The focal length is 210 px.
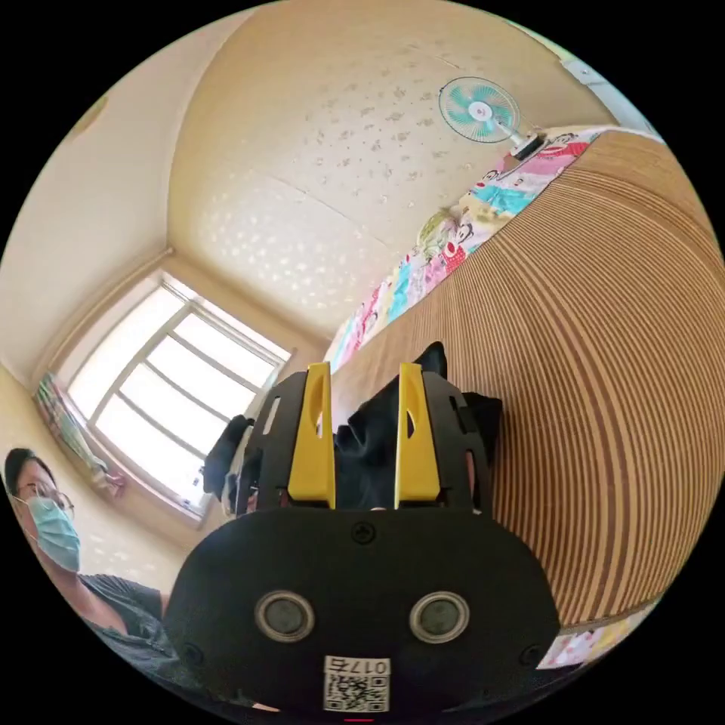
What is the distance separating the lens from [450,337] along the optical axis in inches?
20.46

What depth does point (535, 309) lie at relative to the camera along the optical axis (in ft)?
1.026

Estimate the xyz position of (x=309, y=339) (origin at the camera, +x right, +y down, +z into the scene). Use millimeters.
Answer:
(-628, -380, 2447)

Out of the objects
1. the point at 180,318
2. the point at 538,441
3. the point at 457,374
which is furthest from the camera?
the point at 180,318

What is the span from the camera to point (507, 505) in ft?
0.662

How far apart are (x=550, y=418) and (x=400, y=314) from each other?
80.7 centimetres

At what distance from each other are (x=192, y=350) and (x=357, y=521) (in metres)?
2.774

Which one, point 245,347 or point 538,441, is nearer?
point 538,441

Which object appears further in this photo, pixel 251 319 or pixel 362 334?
pixel 251 319

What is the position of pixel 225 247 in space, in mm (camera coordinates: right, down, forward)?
(-1417, -1282, 1707)

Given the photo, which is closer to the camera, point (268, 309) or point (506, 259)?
point (506, 259)

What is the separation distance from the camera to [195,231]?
5.104ft

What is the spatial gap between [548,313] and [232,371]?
259.1 centimetres

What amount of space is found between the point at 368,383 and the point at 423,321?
1.020 ft

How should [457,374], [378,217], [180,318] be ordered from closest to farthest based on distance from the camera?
[457,374]
[378,217]
[180,318]

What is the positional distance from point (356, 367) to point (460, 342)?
2.127 ft

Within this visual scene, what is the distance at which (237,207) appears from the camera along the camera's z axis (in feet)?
4.348

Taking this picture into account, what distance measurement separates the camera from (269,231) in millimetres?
1510

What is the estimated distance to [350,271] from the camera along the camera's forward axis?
1.695 meters

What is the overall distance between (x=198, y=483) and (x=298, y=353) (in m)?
1.710

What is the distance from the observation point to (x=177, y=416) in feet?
5.356

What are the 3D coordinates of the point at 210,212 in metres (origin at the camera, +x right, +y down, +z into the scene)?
(-1.455, -1.516, 1.371)

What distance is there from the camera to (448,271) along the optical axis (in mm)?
758
